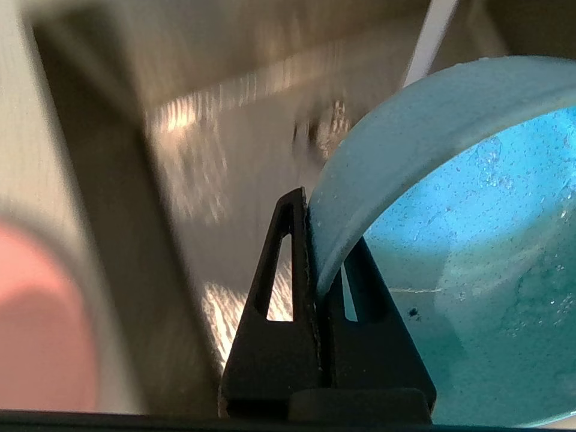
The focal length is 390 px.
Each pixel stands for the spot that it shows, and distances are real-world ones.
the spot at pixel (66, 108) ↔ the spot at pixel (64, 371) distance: 0.20 meters
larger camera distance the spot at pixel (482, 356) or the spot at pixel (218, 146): the spot at pixel (218, 146)
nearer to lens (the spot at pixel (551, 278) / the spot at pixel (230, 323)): the spot at pixel (551, 278)
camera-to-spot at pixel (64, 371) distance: 0.23 meters
